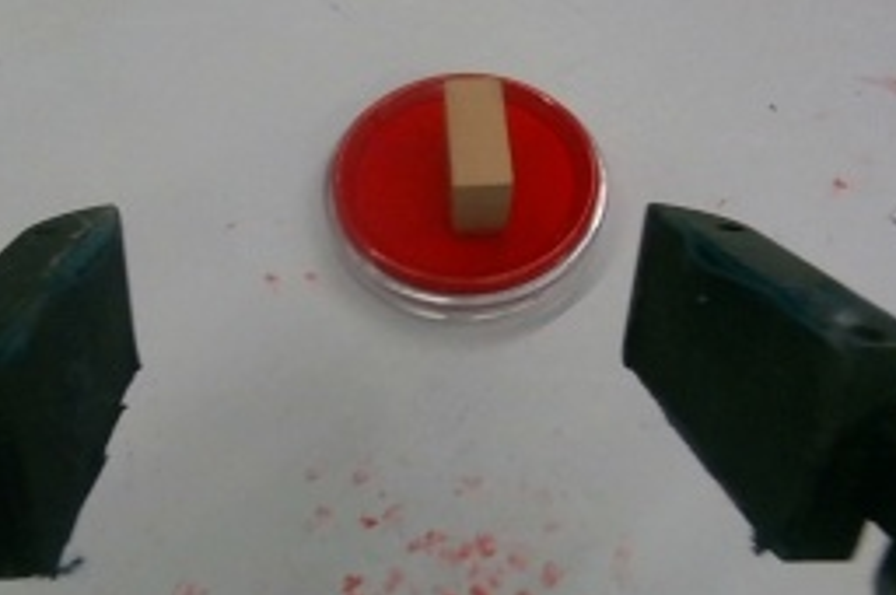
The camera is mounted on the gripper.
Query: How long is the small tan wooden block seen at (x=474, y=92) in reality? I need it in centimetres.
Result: Somewhere around 4.1 centimetres.
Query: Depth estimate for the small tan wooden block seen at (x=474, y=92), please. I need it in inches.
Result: The depth is 7.9 inches.
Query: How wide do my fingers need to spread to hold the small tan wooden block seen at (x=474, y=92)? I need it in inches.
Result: Looks like 0.6 inches.
